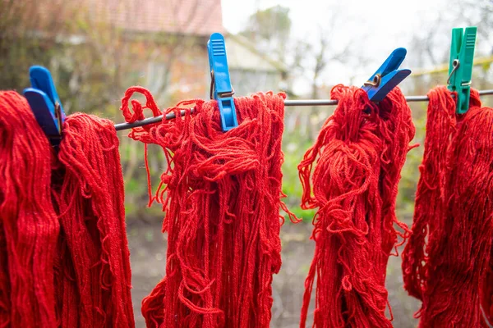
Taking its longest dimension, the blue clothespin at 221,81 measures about 7.3 centimeters.
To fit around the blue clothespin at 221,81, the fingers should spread 1.4 centimeters.
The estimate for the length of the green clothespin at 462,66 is 7.3 centimeters.
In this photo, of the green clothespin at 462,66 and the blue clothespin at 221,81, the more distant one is the green clothespin.
